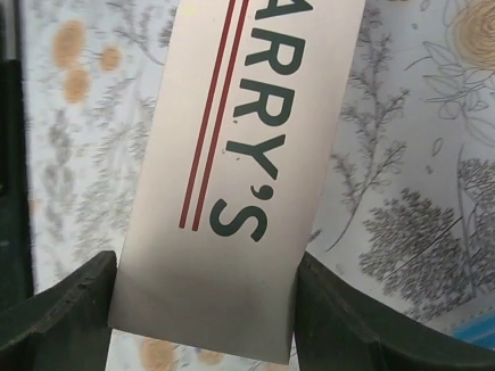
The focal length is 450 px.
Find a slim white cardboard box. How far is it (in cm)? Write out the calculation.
Pixel: (272, 1)
Opposite edges: (157, 107), (331, 145)
Span in pixels = sqrt((331 - 157)^2 + (145 - 107)^2) = 178 px
True span: about 5.3 cm
Depth = focal length * true span / span in pixels = 450 * 5.3 / 178 = 13.4 cm
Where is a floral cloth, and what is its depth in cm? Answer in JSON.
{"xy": [447, 204], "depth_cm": 20.5}
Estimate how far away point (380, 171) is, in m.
0.223
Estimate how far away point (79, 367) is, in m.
0.099
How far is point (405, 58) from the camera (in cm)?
22.2
